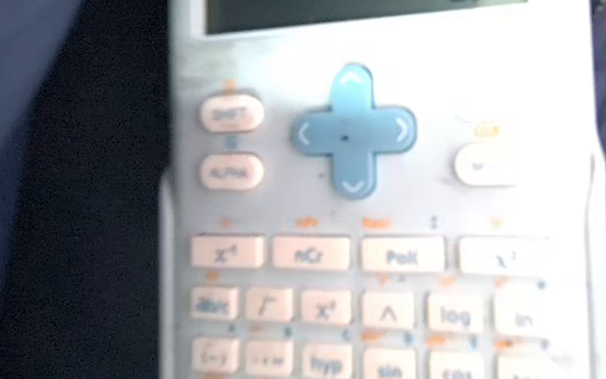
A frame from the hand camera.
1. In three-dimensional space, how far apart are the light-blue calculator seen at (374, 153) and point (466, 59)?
2.0 centimeters
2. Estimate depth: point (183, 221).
9.2 centimeters
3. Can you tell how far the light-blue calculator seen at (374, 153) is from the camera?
8.1 centimeters
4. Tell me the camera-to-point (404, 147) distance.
7.9 centimeters
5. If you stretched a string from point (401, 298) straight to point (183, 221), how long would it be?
4.0 centimeters
